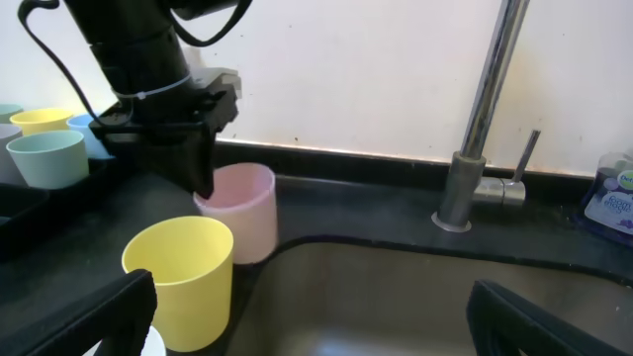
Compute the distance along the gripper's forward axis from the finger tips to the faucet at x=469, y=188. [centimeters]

26.0

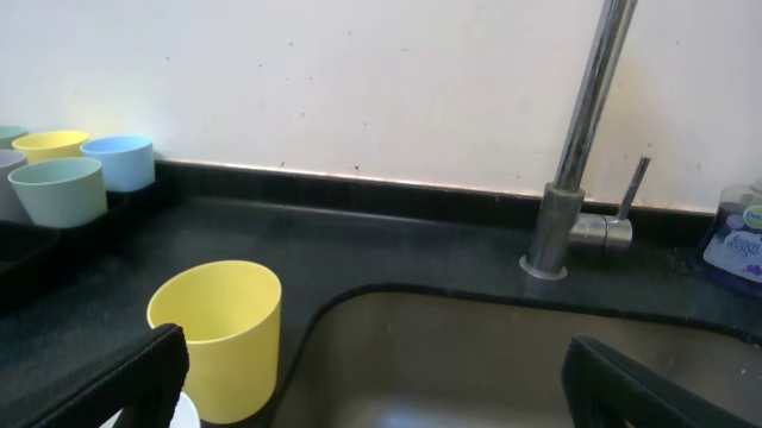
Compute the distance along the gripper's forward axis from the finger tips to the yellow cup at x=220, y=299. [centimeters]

13.6

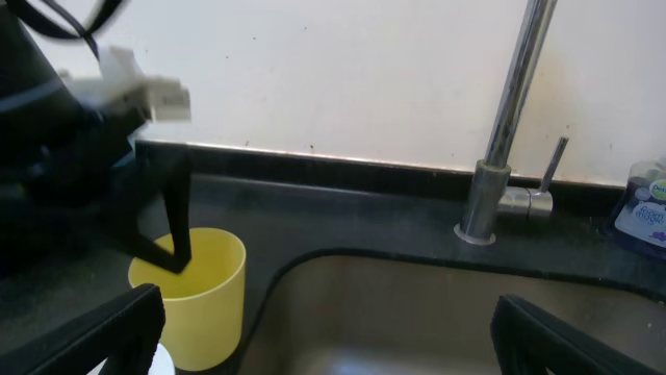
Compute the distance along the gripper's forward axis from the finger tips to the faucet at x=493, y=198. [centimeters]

26.0

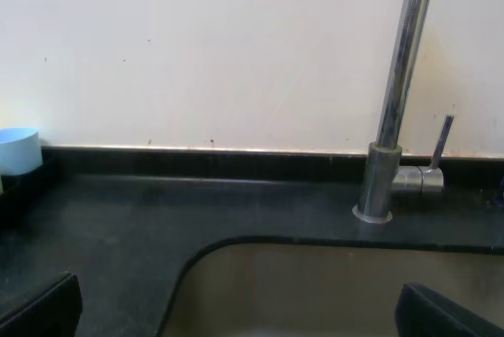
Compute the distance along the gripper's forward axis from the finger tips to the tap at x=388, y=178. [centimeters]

26.8

